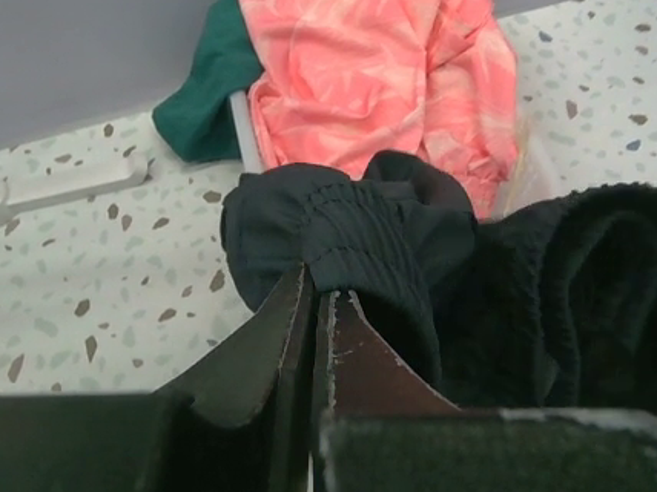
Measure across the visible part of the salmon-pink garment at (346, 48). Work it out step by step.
Real size: about 28.0 cm
Opposite edges: (248, 26), (514, 87)
Apparent size = sqrt((514 - 248)^2 + (87 - 26)^2) = 273 px
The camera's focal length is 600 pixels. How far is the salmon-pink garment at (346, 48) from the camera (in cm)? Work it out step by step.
Depth = focal length * real size / apparent size = 600 * 28.0 / 273 = 61.5 cm
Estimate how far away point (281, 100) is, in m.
0.595
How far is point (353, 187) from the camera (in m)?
0.179
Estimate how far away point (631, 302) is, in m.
0.225
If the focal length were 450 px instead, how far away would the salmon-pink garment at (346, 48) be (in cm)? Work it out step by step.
Depth = focal length * real size / apparent size = 450 * 28.0 / 273 = 46.2 cm
